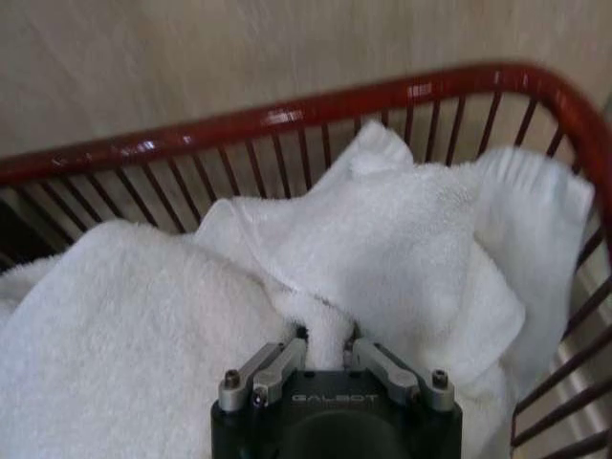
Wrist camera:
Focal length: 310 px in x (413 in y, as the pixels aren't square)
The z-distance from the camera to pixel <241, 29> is 0.215 meters.
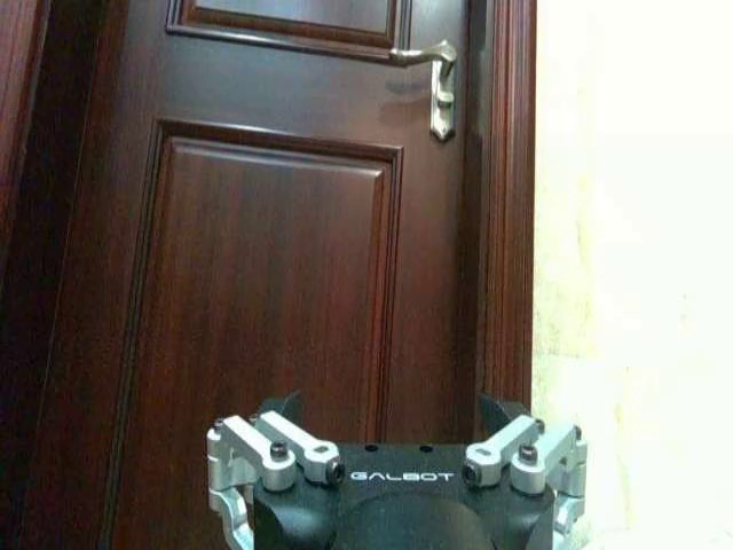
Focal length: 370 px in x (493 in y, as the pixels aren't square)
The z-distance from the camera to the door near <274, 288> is 0.652 meters.
